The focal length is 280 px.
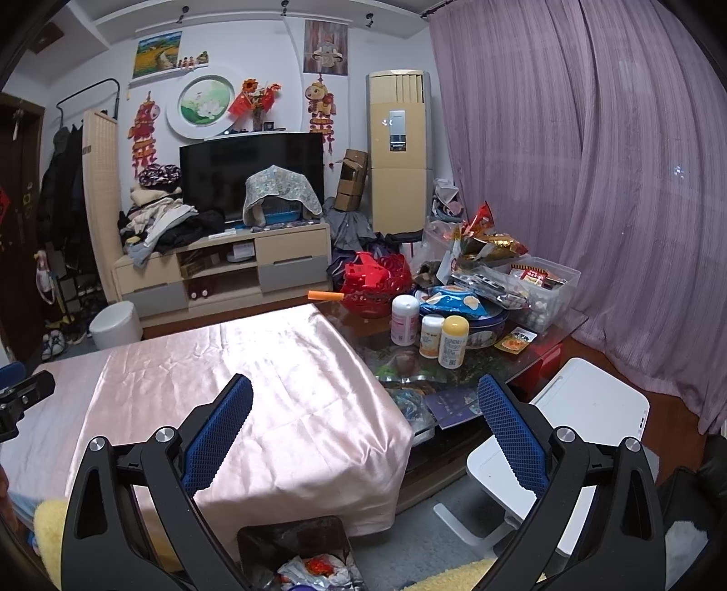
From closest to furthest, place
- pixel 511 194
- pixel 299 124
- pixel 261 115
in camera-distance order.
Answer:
pixel 511 194
pixel 261 115
pixel 299 124

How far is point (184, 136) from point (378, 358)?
217.0 cm

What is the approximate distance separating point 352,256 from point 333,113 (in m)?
1.302

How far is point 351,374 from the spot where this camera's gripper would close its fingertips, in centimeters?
40.8

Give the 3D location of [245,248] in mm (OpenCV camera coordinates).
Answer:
(-748, -325, 1655)

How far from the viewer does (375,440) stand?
1.263 ft

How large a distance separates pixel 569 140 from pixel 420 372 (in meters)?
1.592

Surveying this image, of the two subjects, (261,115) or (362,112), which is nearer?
(261,115)

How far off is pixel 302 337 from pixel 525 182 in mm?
1676

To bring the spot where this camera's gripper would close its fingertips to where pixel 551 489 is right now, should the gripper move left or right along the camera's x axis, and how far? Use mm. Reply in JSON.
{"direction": "right", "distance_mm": 46}

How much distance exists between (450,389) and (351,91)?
2493mm

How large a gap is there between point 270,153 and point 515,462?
219.3cm

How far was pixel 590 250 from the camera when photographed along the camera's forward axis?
3.749 feet

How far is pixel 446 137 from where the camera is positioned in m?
1.983

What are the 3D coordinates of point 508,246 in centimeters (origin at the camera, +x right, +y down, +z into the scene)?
(44.2, -16.0, 75.3)

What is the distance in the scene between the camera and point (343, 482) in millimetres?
350

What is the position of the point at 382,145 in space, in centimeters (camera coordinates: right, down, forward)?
(15.5, -116.7, 189.5)

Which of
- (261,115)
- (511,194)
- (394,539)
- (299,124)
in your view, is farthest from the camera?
(299,124)

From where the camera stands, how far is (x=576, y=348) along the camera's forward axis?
4.108 ft

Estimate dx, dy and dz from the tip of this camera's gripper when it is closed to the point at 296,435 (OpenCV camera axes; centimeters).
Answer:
(-10.6, 17.9, 26.7)

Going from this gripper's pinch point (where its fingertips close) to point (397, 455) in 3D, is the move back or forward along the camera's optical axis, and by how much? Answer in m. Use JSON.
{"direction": "forward", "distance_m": 0.252}

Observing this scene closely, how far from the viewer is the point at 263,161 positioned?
5.884 feet

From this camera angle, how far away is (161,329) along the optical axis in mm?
1447

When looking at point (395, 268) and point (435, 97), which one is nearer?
point (395, 268)

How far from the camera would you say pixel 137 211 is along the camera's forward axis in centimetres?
141.4

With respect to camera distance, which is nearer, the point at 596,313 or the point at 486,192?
the point at 596,313

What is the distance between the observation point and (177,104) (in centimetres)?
140.6
